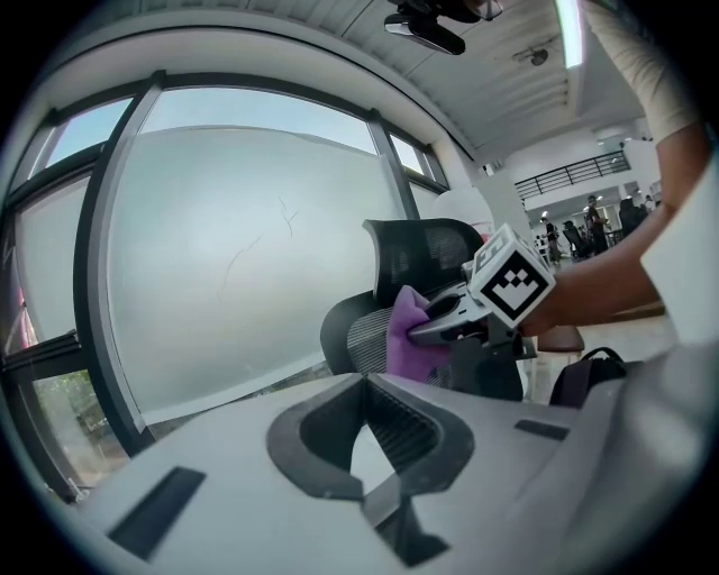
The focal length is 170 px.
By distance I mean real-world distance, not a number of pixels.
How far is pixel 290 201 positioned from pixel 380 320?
2.435 ft

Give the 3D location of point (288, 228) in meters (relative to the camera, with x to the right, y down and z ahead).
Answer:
(-0.330, -0.271, 0.714)

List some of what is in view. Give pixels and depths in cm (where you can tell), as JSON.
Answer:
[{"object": "big curved window", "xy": [247, 259]}, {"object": "cloth", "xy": [403, 336], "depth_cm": 24.9}]

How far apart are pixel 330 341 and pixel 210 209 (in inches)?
29.54

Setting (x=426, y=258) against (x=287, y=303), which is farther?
(x=287, y=303)

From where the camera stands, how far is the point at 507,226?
152mm

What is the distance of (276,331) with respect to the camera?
25.43 inches

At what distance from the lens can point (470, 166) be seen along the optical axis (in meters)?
1.78

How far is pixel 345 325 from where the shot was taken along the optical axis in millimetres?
271

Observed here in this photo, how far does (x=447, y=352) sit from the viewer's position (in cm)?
24.3

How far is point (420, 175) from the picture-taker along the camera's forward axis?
1.36 metres

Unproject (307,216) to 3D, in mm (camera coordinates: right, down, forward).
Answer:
(-262, -352, 774)

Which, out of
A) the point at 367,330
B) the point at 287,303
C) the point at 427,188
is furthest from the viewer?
the point at 427,188

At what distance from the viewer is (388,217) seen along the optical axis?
1.12 metres

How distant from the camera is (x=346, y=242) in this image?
2.926ft

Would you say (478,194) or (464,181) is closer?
(478,194)

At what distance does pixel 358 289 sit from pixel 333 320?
64.3 cm

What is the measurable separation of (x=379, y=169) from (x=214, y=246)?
1.21 m
